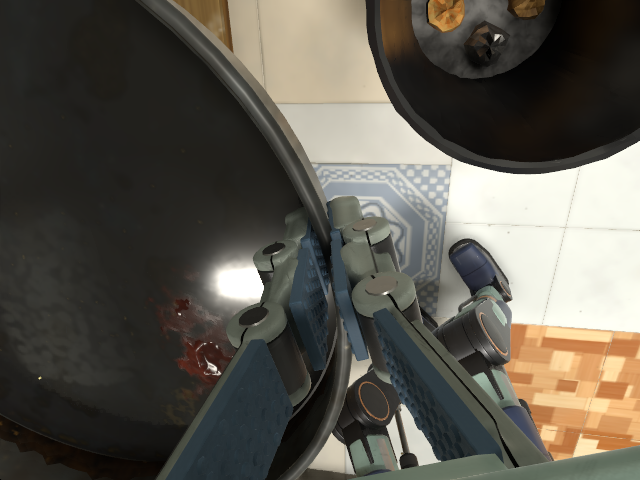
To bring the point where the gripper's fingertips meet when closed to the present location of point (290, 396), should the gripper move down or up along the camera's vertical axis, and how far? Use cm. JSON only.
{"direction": "down", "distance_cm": 3.9}

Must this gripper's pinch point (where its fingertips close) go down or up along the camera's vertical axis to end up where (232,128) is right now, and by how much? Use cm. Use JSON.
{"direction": "up", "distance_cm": 4.8}

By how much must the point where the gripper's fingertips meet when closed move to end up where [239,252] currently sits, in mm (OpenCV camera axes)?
(-41, 3, 36)

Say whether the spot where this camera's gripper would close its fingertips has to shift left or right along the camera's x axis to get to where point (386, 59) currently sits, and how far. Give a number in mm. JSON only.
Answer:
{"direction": "right", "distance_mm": 75}

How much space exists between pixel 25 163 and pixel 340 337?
0.547 feet

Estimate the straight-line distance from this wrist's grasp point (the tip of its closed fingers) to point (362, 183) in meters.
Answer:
0.963

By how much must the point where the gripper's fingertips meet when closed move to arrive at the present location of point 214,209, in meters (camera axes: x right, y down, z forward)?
(-0.051, -0.017, 0.028)

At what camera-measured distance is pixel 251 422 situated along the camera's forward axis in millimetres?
96

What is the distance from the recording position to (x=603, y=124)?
1.823ft

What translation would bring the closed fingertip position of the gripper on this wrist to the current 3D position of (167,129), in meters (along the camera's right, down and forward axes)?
(-0.068, -0.049, 0.014)

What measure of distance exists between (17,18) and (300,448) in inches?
8.99

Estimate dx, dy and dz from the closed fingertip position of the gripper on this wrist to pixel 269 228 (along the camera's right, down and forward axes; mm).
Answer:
(-26, -8, 27)

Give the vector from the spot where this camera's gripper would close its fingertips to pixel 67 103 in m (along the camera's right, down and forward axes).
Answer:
(-0.111, -0.061, 0.017)

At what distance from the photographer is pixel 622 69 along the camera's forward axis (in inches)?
23.81

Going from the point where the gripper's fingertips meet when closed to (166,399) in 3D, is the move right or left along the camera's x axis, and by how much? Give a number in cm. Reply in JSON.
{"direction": "left", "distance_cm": 9.6}

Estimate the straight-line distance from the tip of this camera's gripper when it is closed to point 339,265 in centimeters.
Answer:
4.2

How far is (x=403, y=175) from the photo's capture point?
1088 millimetres

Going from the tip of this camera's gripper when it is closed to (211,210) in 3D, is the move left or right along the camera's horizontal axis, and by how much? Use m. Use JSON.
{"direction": "left", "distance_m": 0.053}

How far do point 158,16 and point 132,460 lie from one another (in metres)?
0.287

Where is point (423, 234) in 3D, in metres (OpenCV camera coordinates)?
(0.271, -0.014, 1.150)
